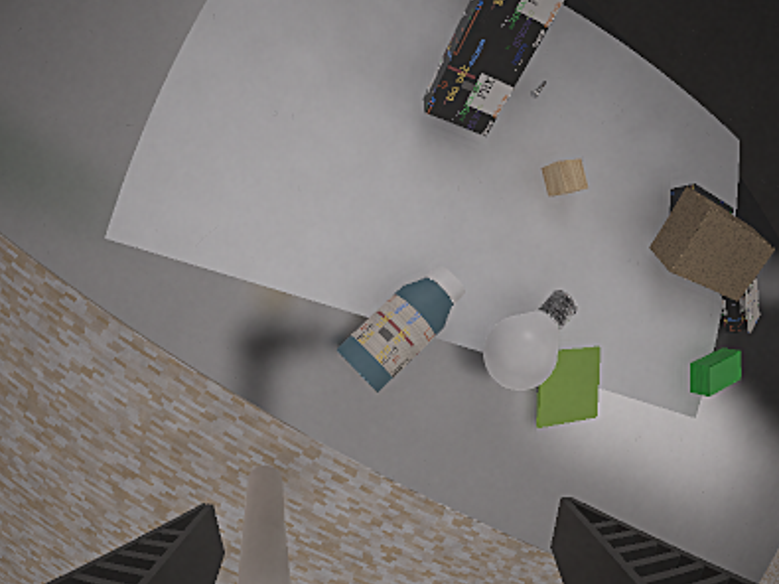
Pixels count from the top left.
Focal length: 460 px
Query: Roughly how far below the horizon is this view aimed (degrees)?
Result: 76
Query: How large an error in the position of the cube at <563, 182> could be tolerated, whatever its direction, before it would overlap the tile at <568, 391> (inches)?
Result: 5.4
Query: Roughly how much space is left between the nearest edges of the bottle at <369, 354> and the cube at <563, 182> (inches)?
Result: 5.1
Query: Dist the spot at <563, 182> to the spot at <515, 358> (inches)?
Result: 6.2
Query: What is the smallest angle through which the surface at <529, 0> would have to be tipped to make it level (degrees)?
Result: 49
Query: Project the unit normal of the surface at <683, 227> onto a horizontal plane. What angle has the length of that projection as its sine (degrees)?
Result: 90
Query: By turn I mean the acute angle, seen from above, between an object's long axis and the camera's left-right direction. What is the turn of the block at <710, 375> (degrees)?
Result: 11
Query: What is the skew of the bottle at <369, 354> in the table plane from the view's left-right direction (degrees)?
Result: 43
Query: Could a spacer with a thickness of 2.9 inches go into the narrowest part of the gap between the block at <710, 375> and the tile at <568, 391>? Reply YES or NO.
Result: YES
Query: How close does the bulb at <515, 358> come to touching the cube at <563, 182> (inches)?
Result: 3.3
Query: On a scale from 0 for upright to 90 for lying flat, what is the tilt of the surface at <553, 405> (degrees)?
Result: 90
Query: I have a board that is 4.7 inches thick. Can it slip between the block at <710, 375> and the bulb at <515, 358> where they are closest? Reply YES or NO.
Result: YES
